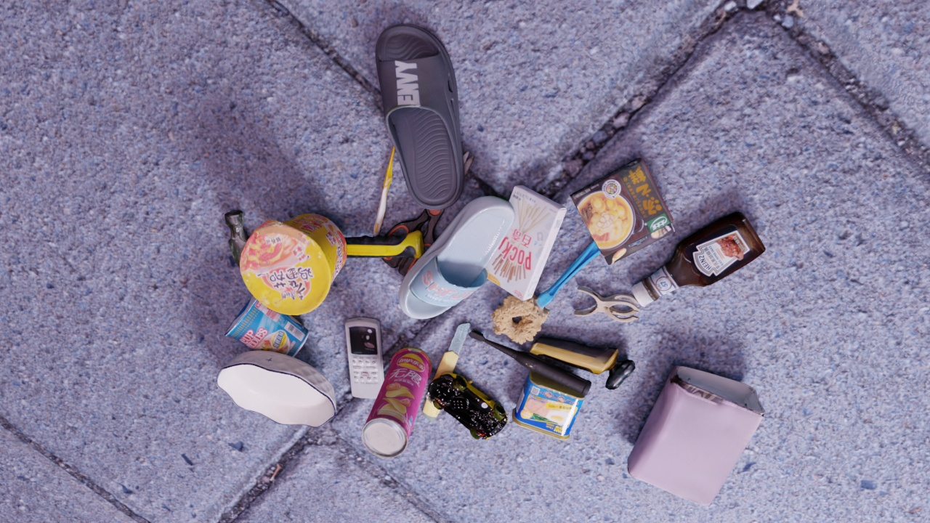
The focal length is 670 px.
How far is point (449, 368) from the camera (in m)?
1.121
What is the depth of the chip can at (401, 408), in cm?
104.8
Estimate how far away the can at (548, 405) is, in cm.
110.8
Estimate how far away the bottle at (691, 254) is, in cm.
100.0
